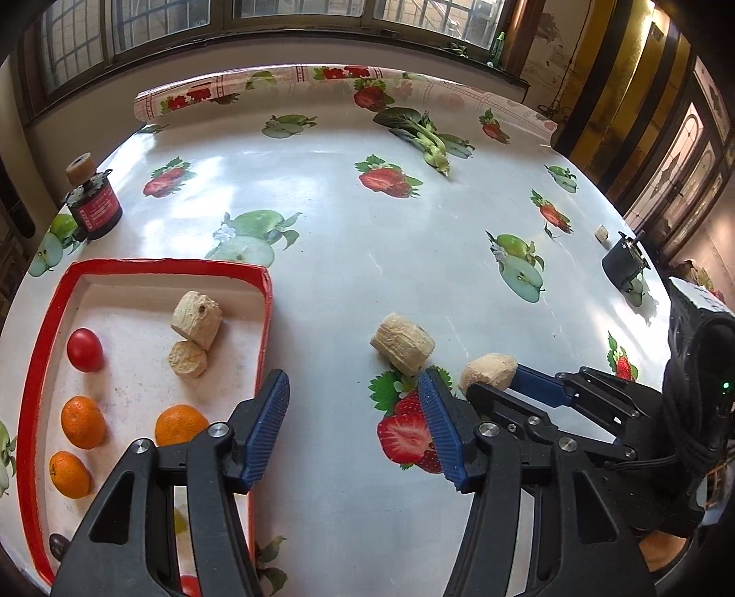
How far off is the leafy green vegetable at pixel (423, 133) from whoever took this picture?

35.0 centimetres.

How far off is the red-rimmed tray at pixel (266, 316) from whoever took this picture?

15.9 centimetres.

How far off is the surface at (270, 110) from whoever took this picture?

38.1 centimetres.

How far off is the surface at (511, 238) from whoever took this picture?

27.9 centimetres.

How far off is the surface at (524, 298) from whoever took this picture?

23.3 centimetres.

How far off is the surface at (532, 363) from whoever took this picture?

19.7 centimetres.

